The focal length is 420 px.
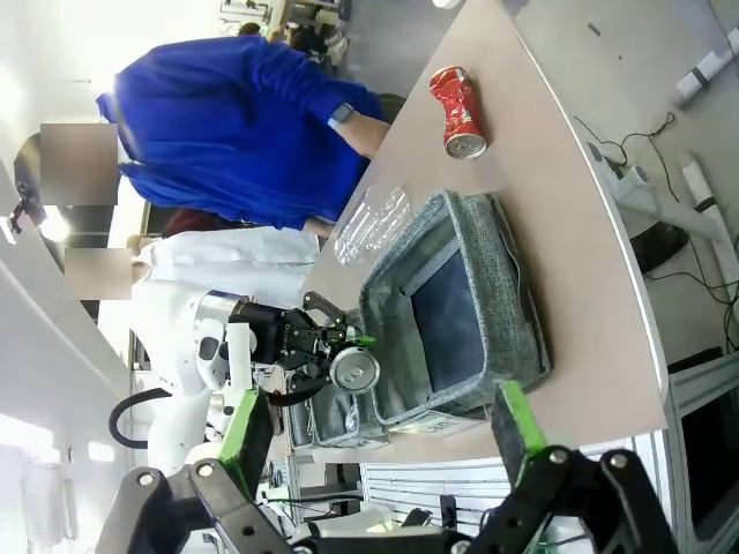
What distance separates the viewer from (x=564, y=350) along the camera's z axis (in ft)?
1.230

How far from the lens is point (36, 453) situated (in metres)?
2.076

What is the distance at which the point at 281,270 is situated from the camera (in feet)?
4.791

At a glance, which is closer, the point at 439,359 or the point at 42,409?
the point at 439,359

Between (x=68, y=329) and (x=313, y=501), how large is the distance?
266.6cm

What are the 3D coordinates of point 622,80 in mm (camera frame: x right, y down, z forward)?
(887, -720, 1150)

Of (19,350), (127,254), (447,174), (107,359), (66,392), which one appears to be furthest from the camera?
(107,359)

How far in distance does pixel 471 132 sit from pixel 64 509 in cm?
362.5

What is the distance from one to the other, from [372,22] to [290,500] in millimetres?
3463

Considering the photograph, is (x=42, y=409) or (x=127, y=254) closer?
(x=127, y=254)

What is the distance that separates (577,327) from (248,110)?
0.740 m

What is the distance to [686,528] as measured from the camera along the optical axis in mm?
320

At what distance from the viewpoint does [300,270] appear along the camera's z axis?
4.861 ft

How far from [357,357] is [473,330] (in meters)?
0.147

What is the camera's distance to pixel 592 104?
1297 millimetres

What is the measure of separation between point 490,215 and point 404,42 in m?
2.509

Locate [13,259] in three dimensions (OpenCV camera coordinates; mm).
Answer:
(-2385, -176, 2051)

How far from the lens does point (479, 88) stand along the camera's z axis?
49.6cm

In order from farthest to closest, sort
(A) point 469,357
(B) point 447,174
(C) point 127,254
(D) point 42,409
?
(D) point 42,409, (C) point 127,254, (B) point 447,174, (A) point 469,357

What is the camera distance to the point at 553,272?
0.391 metres

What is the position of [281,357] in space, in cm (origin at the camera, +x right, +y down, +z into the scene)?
(-11.2, 9.0, 51.3)

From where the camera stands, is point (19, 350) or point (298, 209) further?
point (19, 350)

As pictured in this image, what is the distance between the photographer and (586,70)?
4.262ft
